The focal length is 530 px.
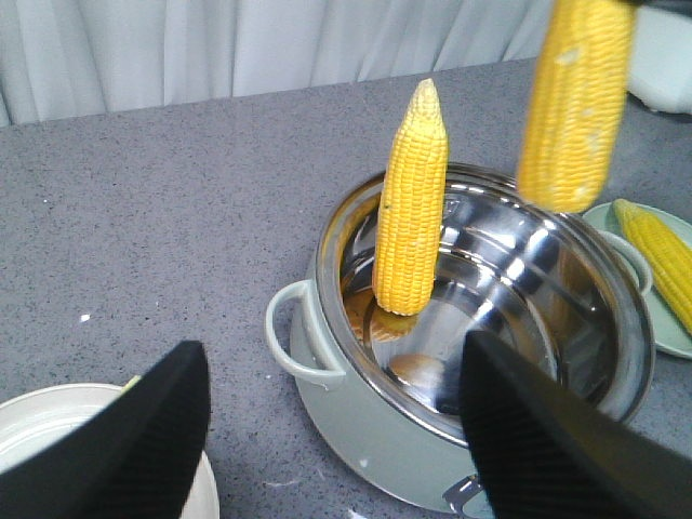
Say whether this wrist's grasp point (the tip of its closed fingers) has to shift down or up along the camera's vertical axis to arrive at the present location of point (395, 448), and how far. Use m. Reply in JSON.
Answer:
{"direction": "down", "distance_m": 0.097}

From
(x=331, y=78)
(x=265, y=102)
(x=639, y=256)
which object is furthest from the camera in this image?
(x=331, y=78)

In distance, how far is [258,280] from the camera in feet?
1.61

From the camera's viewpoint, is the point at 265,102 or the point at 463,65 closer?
the point at 265,102

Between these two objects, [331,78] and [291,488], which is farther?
[331,78]

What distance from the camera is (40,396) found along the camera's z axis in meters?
0.37

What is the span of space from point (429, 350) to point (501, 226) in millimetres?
121

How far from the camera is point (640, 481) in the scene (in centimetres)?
6.3

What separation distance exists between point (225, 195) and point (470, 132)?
338mm

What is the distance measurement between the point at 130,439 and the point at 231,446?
0.34 metres

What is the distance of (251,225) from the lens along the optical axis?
0.53 meters

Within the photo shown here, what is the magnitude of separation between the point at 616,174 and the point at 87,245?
633 mm

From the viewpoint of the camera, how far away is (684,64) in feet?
2.37

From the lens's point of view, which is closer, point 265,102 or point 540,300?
point 540,300

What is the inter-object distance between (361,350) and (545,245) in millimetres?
205

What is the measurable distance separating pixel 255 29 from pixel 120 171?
21.5cm

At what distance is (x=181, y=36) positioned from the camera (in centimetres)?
55.1

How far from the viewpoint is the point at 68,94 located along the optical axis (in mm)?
555

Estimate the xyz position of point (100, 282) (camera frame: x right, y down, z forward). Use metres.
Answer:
(-0.201, 0.040, 0.461)

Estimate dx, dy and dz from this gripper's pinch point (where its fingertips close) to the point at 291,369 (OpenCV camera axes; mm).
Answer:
(-25, 48, 190)

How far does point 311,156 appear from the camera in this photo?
612mm

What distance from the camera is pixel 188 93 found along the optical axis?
2.031 ft

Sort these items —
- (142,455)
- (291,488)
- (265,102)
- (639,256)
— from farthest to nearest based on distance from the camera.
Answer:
(265,102) > (639,256) > (291,488) > (142,455)

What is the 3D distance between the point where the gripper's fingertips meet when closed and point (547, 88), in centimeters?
17.0

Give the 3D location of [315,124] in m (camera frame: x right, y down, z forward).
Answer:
(-0.023, -0.135, 0.648)

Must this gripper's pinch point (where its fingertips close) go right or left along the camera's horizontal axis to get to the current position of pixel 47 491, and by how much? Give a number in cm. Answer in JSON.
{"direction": "left", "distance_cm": 3.6}

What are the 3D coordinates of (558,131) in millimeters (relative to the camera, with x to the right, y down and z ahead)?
(95, -44, 226)
